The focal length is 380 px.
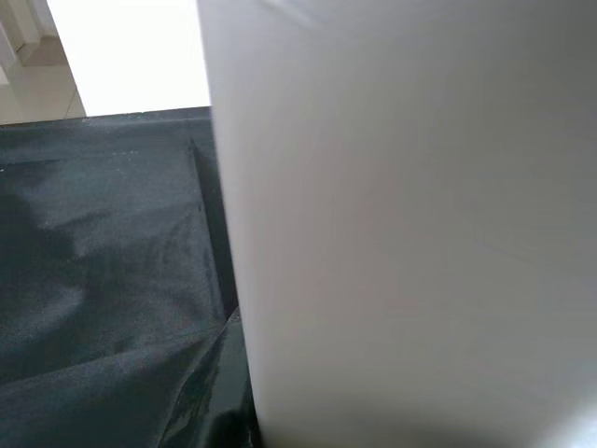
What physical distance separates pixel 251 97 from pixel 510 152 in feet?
0.09

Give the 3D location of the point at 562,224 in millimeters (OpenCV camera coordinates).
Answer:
(28, 0, 40)

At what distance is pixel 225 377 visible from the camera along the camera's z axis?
2.51 inches

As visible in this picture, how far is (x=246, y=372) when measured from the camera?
0.206ft

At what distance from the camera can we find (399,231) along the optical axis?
4.6cm

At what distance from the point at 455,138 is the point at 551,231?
15 mm

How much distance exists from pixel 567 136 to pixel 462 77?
0.039 ft

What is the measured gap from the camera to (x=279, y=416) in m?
0.07

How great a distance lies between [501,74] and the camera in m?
0.04

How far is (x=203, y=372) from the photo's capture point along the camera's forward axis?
7.1cm

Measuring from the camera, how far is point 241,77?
0.04 metres

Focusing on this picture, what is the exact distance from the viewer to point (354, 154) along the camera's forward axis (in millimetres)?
47

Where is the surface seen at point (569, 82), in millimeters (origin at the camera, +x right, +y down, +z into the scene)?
(24, -13, 34)

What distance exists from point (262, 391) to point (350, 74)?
0.166 feet

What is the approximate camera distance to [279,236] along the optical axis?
2.01 inches

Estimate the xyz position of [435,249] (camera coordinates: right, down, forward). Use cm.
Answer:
(1.5, 0.3, 4.4)
